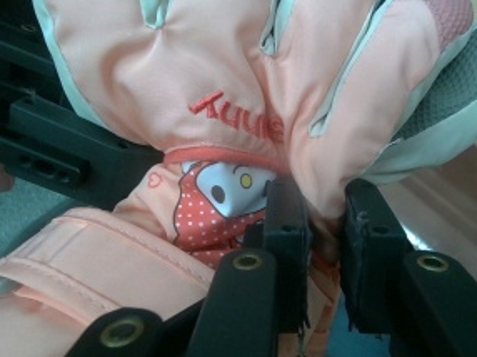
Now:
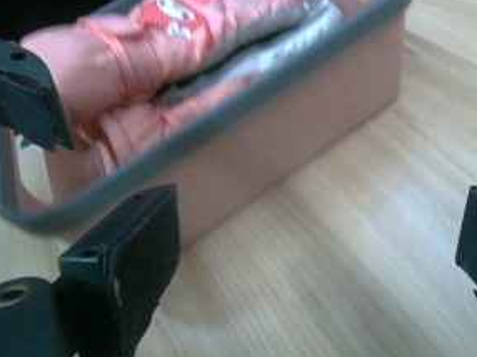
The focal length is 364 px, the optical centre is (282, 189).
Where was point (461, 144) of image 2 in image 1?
out of view
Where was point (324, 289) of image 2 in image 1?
out of view
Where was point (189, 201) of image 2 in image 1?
out of view
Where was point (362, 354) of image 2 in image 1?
out of view
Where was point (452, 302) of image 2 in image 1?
out of view
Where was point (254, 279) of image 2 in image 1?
out of view
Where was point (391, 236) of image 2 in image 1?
out of view
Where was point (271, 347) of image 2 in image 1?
out of view
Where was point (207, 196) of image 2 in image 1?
out of view
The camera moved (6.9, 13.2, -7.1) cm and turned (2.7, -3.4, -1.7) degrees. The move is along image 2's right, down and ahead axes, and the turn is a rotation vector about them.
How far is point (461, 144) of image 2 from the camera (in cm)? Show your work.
In image 1: out of view, so can't triangulate
Depth by eye ≈ 23.4 cm
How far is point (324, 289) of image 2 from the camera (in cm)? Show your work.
In image 1: out of view, so can't triangulate
Depth by eye ≈ 20.5 cm
